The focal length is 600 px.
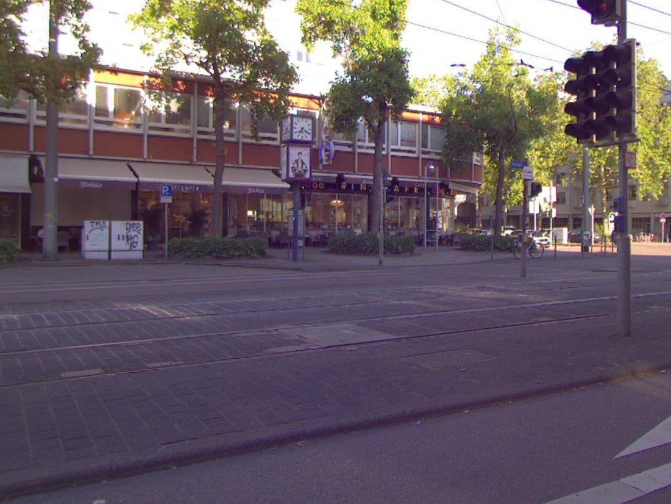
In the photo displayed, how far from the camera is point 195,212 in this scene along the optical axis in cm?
2963

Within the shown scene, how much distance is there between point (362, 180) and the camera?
35.6 meters

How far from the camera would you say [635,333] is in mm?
7160

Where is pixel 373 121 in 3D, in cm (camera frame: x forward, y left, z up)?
(2877, -184, 610)

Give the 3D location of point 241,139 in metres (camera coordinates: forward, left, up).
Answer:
(29.77, 4.65, 5.36)

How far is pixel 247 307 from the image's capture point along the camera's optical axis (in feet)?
30.9

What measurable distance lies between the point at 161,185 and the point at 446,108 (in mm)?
17020

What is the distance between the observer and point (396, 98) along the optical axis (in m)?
27.8

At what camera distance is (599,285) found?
12661mm

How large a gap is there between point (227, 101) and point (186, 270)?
519 inches

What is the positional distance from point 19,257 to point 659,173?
67767 millimetres

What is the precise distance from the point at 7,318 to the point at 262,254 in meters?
16.1

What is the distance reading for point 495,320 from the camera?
8.44 meters

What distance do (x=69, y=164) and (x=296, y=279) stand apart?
1436 centimetres

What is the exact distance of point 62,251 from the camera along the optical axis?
23.6 m

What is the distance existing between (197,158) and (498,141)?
641 inches

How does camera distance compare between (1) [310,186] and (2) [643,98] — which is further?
(2) [643,98]

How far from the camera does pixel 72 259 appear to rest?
69.5 ft

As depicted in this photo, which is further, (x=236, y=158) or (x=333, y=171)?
(x=333, y=171)

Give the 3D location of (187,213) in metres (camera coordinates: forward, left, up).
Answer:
(29.53, 7.16, 1.79)

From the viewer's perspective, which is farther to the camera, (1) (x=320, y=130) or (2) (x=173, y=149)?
(1) (x=320, y=130)

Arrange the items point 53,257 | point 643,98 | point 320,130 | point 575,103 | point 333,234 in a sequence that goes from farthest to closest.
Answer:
1. point 643,98
2. point 320,130
3. point 333,234
4. point 53,257
5. point 575,103

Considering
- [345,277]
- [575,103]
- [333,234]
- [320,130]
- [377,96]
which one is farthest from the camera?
[320,130]
